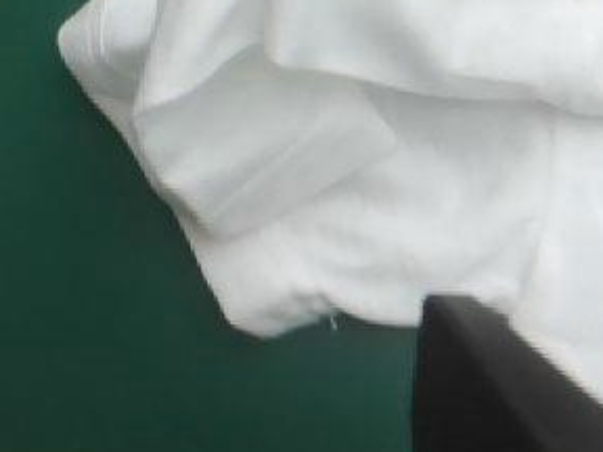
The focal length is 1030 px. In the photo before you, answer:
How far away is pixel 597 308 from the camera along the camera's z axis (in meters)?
0.251

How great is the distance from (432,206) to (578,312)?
0.131ft

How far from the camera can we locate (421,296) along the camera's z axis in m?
0.251

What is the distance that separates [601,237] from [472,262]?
30 millimetres

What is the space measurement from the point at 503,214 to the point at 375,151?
0.108 ft

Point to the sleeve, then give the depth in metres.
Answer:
(260,170), 0.247 metres

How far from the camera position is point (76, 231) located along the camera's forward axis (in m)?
0.265

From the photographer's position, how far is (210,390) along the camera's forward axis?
0.259 metres

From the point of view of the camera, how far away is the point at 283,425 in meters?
0.256

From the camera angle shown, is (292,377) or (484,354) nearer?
(484,354)

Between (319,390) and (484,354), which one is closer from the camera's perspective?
(484,354)

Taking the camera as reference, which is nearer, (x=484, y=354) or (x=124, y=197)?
(x=484, y=354)

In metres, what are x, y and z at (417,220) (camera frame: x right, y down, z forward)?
(0.027, -0.002, 0.253)

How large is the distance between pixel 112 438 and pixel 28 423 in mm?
22

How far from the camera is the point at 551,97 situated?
24.9cm

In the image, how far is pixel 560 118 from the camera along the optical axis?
0.838 ft

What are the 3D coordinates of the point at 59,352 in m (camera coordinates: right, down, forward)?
(-0.061, 0.032, 0.262)

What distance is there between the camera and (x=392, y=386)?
0.255 m
